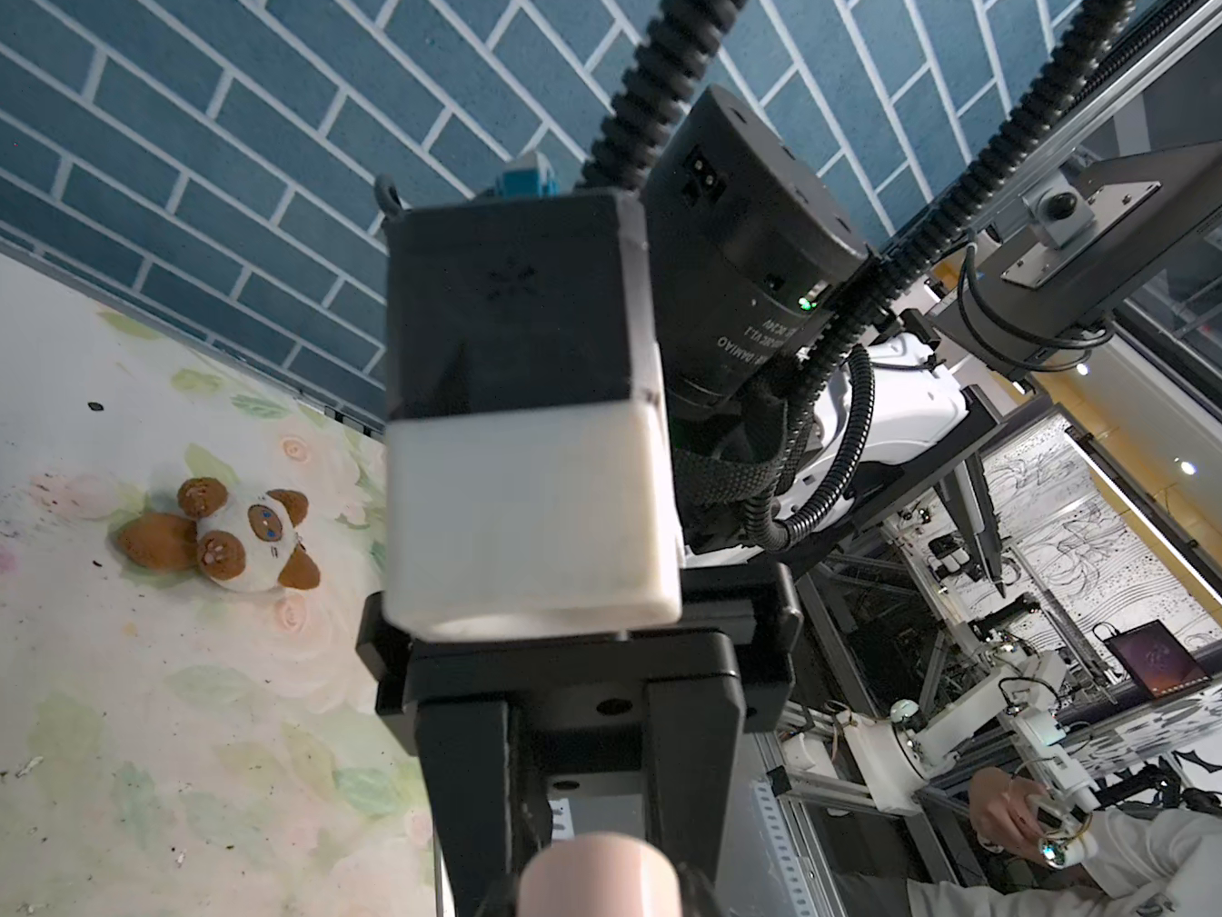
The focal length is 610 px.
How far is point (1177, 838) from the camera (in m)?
0.903
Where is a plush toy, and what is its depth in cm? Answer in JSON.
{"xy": [233, 538], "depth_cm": 38.7}
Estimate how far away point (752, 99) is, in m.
0.507
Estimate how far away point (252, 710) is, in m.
0.378
